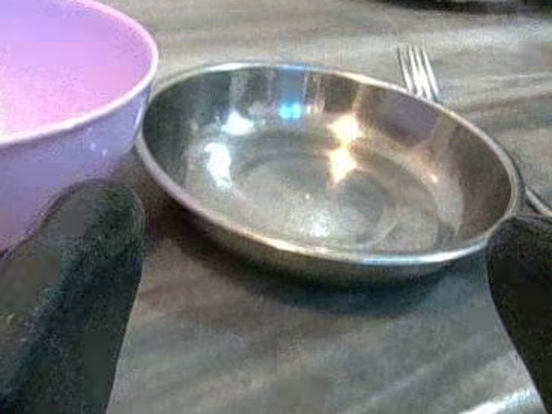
The difference in camera distance, point x=483, y=154 minus point x=112, y=77, is 4.1 centimetres.
The difference in camera distance, point x=542, y=113 minus point x=397, y=404, is 21.1 centimetres.
The difference in camera distance, point x=289, y=179 minus point x=236, y=247, is 6.0 centimetres.
The distance from the camera to point x=223, y=167 is 25.3 centimetres.
As the crow flies, point x=542, y=113 to point x=223, y=167 is 24.0 centimetres.
